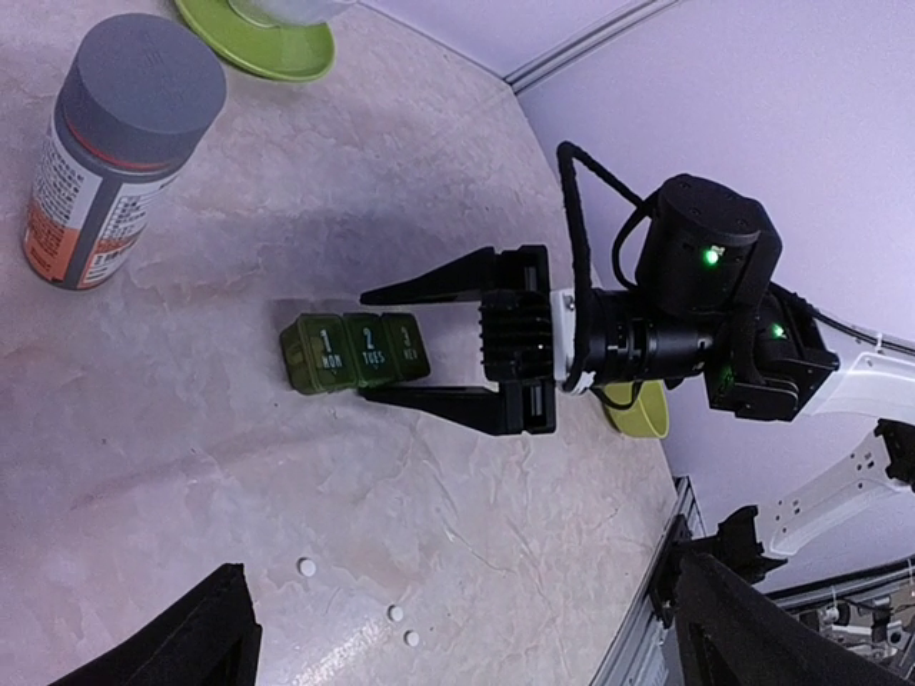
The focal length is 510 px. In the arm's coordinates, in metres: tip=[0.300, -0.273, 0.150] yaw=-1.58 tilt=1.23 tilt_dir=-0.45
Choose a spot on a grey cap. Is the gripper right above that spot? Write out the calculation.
Grey cap: pixel (145, 86)
Where the gripper would land: (199, 592)
Offset right in the picture ≈ -0.098 m
Offset up in the picture ≈ 0.114 m
Picture right, in the arm's axes = (cos(yaw), sin(yaw)) = (cos(-1.58), sin(-1.58)) = (-0.009, -1.000)
Picture up, in the arm's axes = (-sin(yaw), cos(yaw)) = (1.000, -0.009)
Move = offset right × picture right + offset up × picture up = -0.098 × (-0.009, -1.000) + 0.114 × (1.000, -0.009) = (0.115, 0.097) m
New position = tip + move = (0.300, -0.273) + (0.115, 0.097) = (0.415, -0.176) m
Distance to move = √(0.115² + 0.097²) = 0.150 m
Lined up (within 0.02 m)? 0.150 ≥ 0.02, so no
